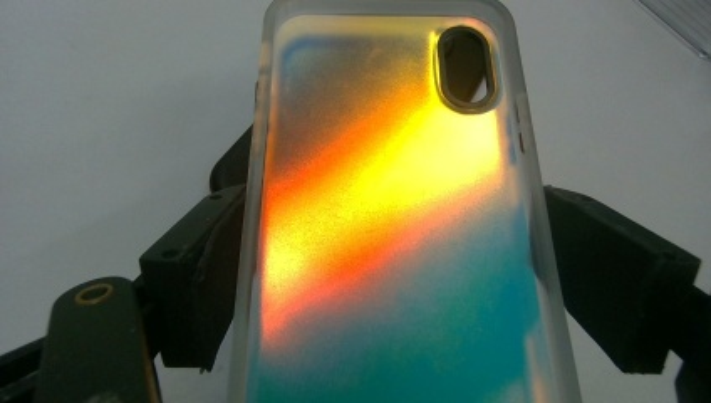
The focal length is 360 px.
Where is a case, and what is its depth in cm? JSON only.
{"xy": [401, 304], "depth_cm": 7.7}
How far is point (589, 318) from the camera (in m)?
0.081
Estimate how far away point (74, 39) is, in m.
0.169
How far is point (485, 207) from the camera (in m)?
0.083
